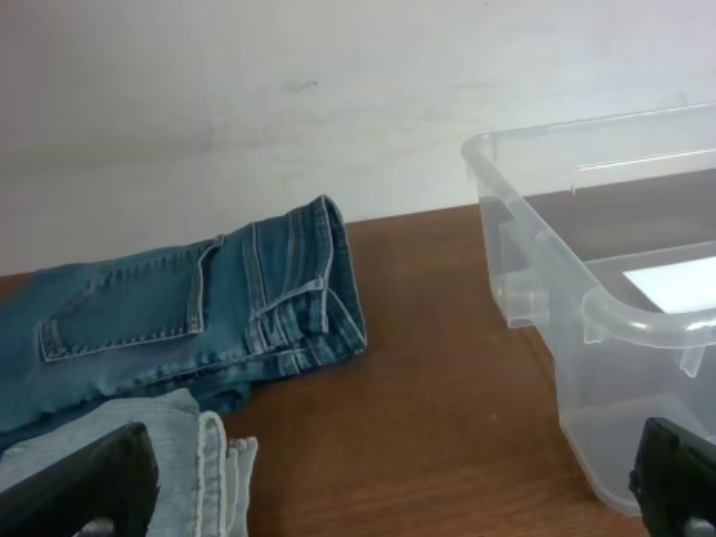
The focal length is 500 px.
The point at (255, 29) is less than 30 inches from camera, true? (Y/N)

Y

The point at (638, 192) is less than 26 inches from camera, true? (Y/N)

Y

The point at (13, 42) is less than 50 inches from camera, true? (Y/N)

Y

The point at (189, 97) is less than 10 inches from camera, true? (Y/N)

N

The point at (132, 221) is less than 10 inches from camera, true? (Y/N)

N

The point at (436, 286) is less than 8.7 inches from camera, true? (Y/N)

N

